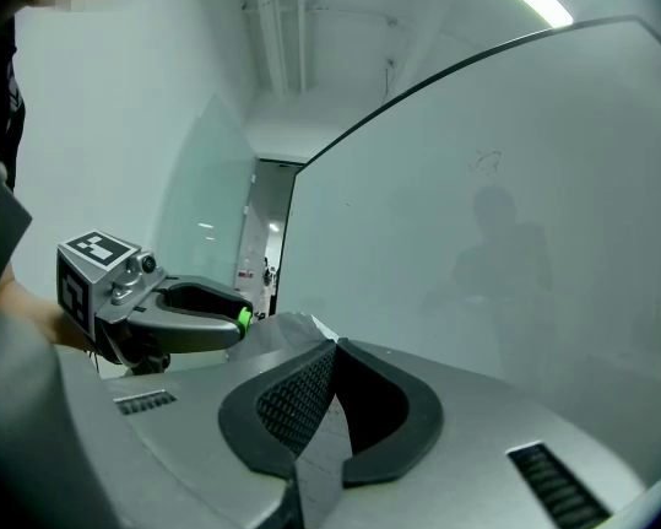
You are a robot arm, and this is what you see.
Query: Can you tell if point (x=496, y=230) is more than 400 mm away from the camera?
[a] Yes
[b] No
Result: b
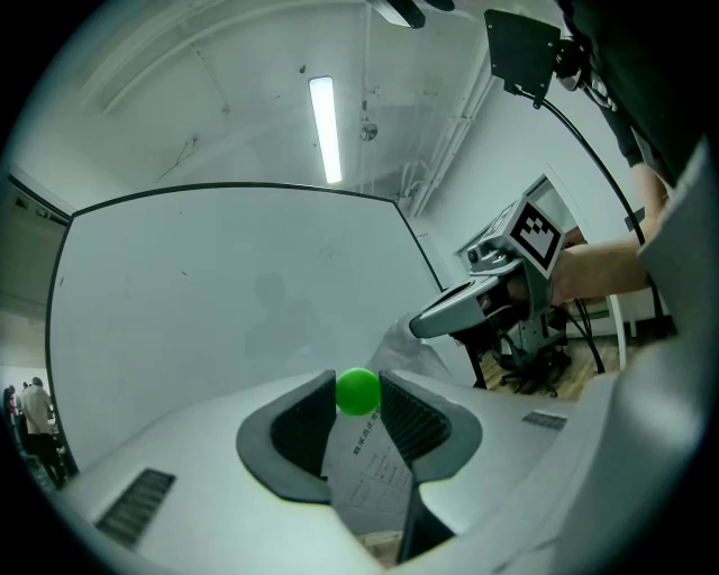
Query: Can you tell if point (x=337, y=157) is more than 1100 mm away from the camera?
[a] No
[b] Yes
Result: b
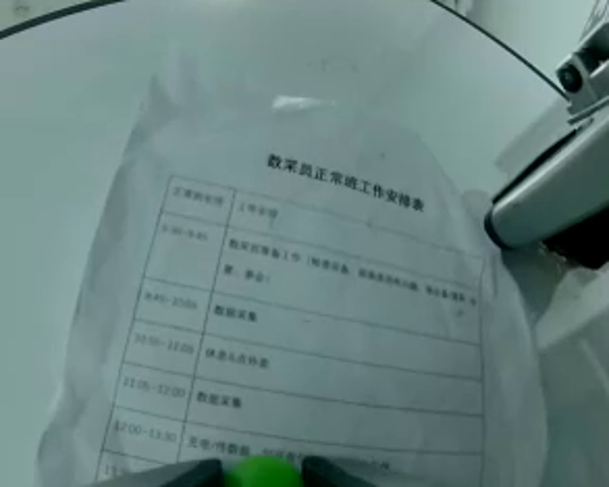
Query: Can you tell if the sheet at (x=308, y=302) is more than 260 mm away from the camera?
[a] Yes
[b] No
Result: b
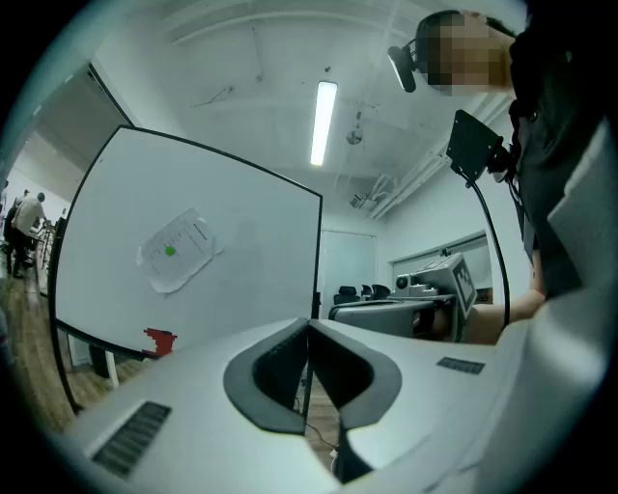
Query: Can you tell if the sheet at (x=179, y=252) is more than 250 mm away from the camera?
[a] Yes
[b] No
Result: a
